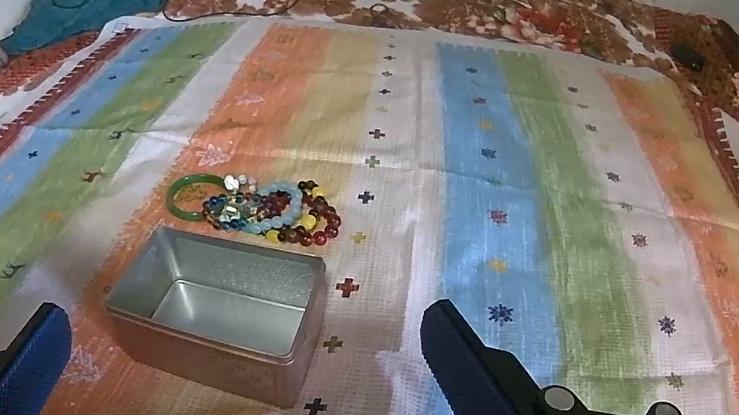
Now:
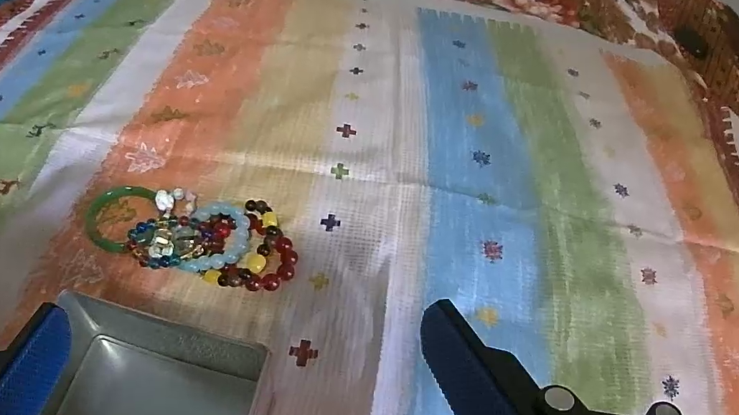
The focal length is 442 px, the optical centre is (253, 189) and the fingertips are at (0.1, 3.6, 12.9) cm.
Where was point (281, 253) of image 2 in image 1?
[328, 218]
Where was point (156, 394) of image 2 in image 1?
[224, 320]
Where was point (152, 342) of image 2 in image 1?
[222, 282]
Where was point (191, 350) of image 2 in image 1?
[255, 287]
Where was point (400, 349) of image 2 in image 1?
[425, 286]
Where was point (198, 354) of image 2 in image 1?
[260, 290]
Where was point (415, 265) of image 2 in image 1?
[435, 227]
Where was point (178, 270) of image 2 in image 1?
[244, 232]
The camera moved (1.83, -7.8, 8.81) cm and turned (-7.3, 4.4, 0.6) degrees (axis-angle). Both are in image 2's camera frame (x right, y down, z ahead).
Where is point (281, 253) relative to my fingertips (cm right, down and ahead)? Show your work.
Same point in image 1: (328, 218)
Lens distortion: small
With the camera's turn undone = (328, 218) rotated by (7.3, -4.4, -0.6) degrees = (293, 161)
Parallax in y = 161 - 253 = -92 px
Pixels from centre = 161 - 189 = -28 px
Depth = (focal length · move down - pixels from centre · move ahead) / parallax = (442 · (-7.8) - (-28) · 8.81) / (-92) = (-3447.6 - (-246.68)) / (-92) = -3200.92 / (-92) = 34.8 cm
Right of the camera = (x - centre x) · depth / focal length = (281 - 253) · 34.8 / 442 = 2.2 cm
Down from the camera = (y - centre y) · depth / focal length = (253 - 189) · 34.8 / 442 = 5.0 cm
From the fingertips = (right, down, depth) - fingertips = (2.2, 5.0, 34.8) - (0.1, 3.6, 12.9) = (2.1, 1.4, 21.9) cm
Would closing now pinch that exact spot? no
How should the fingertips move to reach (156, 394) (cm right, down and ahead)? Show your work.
Same point in image 1: (224, 320)
Lens distortion: too large to triangulate
Depth by eye ≈ 27.1 cm
Right of the camera ≈ -6.5 cm
Down from the camera ≈ 13.9 cm
From the fingertips = (right, down, depth) - fingertips = (-6.5, 13.9, 27.1) - (0.1, 3.6, 12.9) = (-6.6, 10.3, 14.2) cm
Would closing now pinch that exact spot? no
